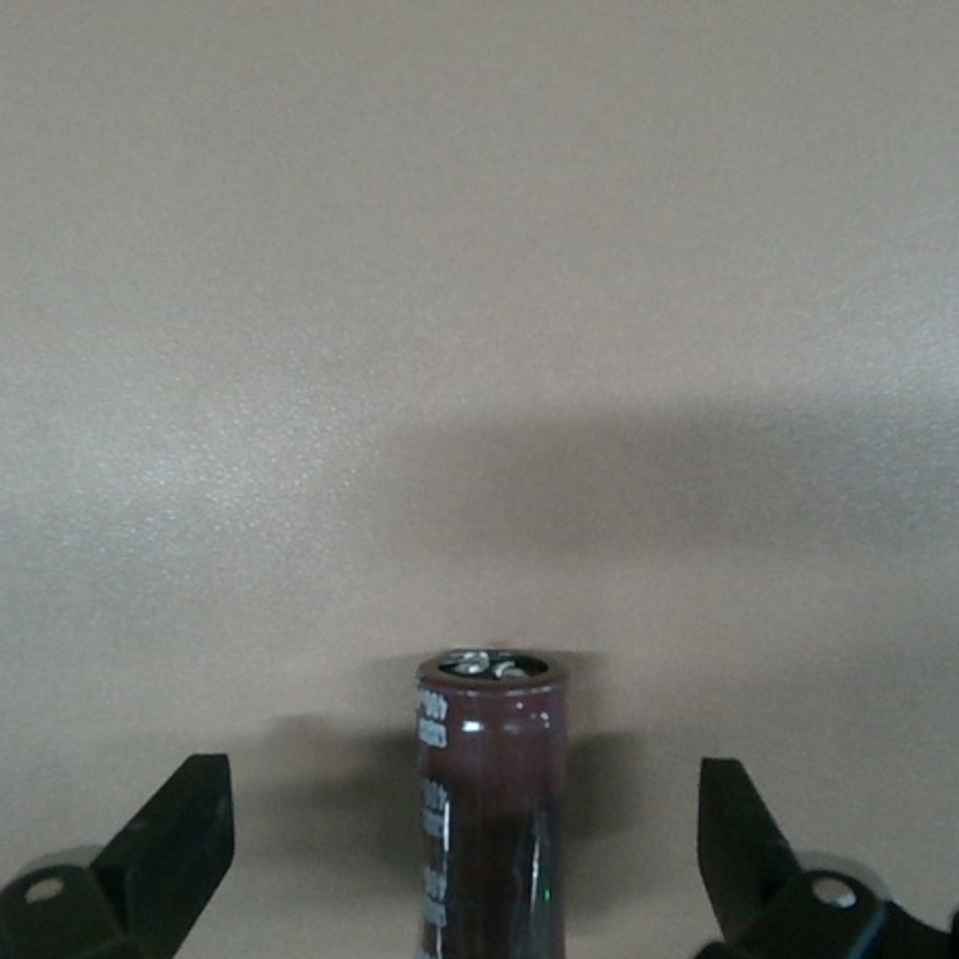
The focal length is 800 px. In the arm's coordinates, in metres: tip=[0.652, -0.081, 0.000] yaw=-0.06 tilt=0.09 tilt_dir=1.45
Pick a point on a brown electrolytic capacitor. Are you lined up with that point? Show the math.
Brown electrolytic capacitor: pixel (492, 705)
Spot straight below the gripper: (464, 800)
Offset right in the picture: about 0.006 m
Offset up in the picture: about 0.025 m
Picture right, in the arm's axes = (cos(yaw), sin(yaw)) = (cos(-0.06), sin(-0.06)) = (0.998, -0.060)
Picture up, in the arm's axes = (-sin(yaw), cos(yaw)) = (0.060, 0.998)
Move = offset right * picture right + offset up * picture up = 0.006 * (0.998, -0.060) + 0.025 * (0.060, 0.998) = (0.007, 0.025) m
New position = tip + move = (0.652, -0.081) + (0.007, 0.025) = (0.659, -0.056) m
Distance to move = sqrt(0.007^2 + 0.025^2) = 0.026 m
Lined up (within 0.02 m)? 0.026 >= 0.02, so no
